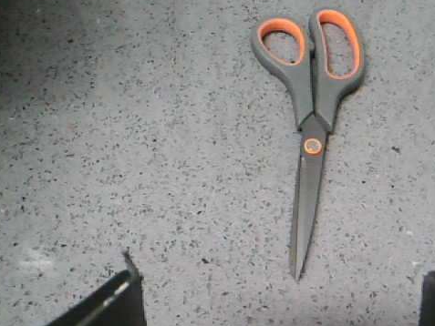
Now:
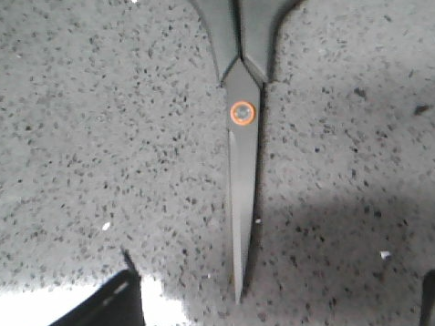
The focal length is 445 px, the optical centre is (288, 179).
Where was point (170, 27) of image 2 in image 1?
[265, 94]
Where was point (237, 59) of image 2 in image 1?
[311, 114]
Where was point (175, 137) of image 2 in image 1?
[259, 160]
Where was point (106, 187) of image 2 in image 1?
[204, 185]
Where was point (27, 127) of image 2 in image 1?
[155, 139]
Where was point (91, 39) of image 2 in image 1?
[210, 93]
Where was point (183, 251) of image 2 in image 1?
[255, 239]
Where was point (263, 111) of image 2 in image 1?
[325, 151]
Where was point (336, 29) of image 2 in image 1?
[379, 109]
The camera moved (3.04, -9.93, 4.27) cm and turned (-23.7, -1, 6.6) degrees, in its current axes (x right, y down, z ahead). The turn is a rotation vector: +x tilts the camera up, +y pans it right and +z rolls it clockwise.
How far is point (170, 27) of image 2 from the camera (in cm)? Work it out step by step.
Match in image 1: (265, 94)
Lens distortion: small
With the camera's turn undone = (265, 94) rotated by (23.7, 1, -6.6) degrees = (246, -123)
Parallax in y = -123 - 27 = -150 px
Pixels from centre = -123 - 179 = -302 px
Depth = (focal length * move down - pixels from centre * move ahead) / parallax = (445 * (-9.93) - (-302) * 4.27) / (-150) = (-4418.85 - (-1289.54)) / (-150) = -3129.31 / (-150) = 20.9 cm
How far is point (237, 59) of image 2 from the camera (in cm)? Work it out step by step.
Match in image 1: (311, 114)
Lens distortion: small
With the camera's turn undone = (311, 114) rotated by (23.7, 1, -6.6) degrees = (303, -102)
Parallax in y = -102 - 59 = -161 px
Pixels from centre = -102 - 179 = -281 px
Depth = (focal length * move down - pixels from centre * move ahead) / parallax = (445 * (-9.93) - (-281) * 4.27) / (-161) = (-4418.85 - (-1199.87)) / (-161) = -3218.98 / (-161) = 20.0 cm
